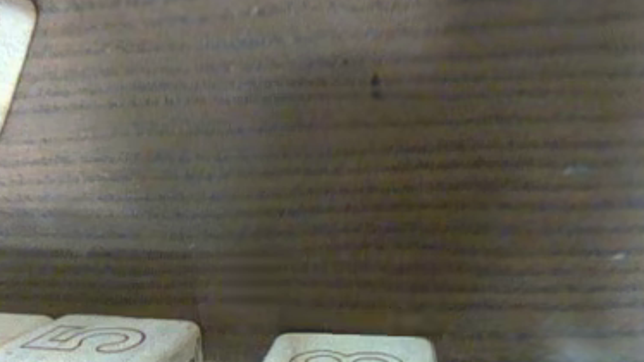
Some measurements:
> Estimate the camera's range to the brown wooden table at (557, 181). Answer in a sentence.
The brown wooden table at (557, 181) lies at roughly 9.9 cm from the camera.
> Please give distance of the spot at (322, 183) from the brown wooden table at (557, 181). Answer in a sentence.
Going straight from the spot at (322, 183) to the brown wooden table at (557, 181) covers 4.2 cm.
> the depth at the spot at (116, 169)? Answer in a sentence.
The spot at (116, 169) lies at roughly 11.1 cm from the camera.
> How far off is the spot at (281, 143) from whoever took this picture? Answer in a sentence.
The spot at (281, 143) sits 10.6 cm from the camera.
> I want to know how far the spot at (322, 183) is from the camera. Answer in a sentence.
The spot at (322, 183) sits 10.5 cm from the camera.
